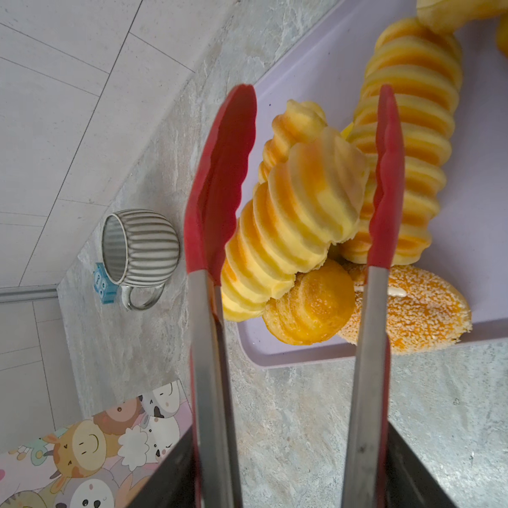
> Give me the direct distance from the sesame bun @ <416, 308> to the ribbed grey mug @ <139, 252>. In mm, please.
323
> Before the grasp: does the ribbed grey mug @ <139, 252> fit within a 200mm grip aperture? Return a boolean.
true
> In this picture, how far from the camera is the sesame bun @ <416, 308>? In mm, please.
181
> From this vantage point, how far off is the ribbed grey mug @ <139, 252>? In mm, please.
356
